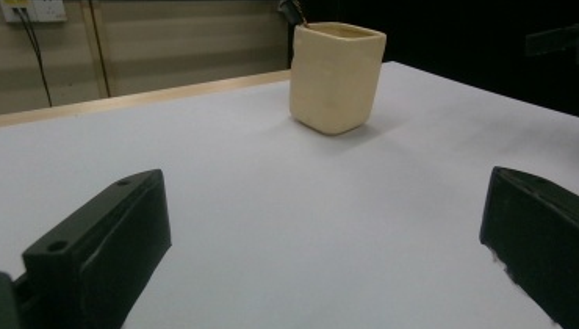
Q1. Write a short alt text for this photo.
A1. A robot gripper's two dark fingers reach over a white tabletop with a cream-colored container near the far edge.

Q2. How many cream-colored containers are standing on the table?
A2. One

Q3. What distance is the cup located at (337, 74) from the camera at?
A3. 34.7 cm.

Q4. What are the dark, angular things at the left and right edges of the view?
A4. Gripper fingers

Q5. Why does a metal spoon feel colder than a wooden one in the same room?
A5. Metal conducts heat away from your hand faster than wood does.

